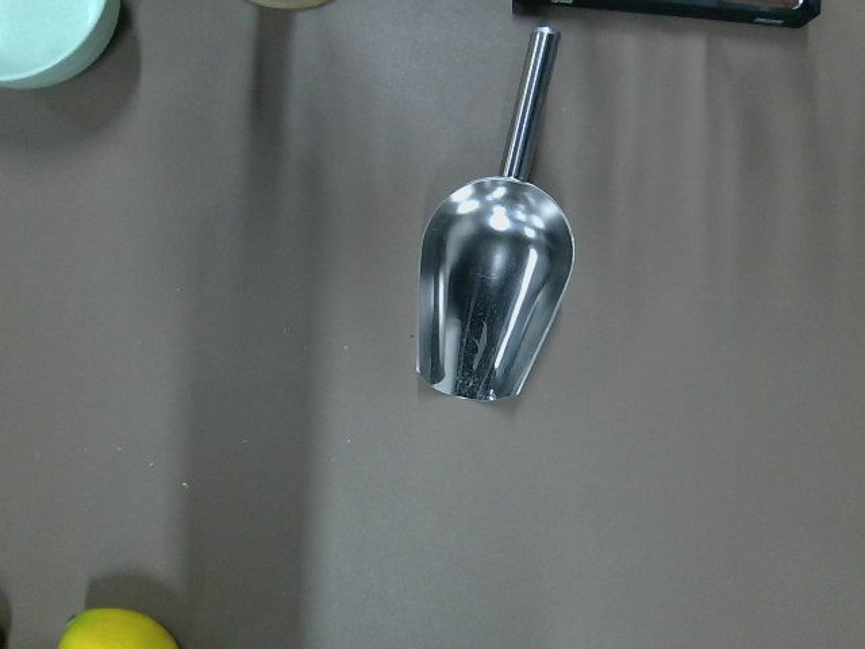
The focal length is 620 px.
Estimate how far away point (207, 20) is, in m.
0.435
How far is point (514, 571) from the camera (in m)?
0.433
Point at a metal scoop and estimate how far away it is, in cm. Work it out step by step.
Position in the image: (496, 253)
Edges: (452, 194), (572, 237)
Size in pixels = √((572 − 452)² + (237 − 194)²) = 127 px
Real size ≈ 8.1 cm
Depth = focal length × real size / size in pixels = 620 × 8.1 / 127 = 39.5 cm
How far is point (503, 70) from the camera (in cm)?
44.1
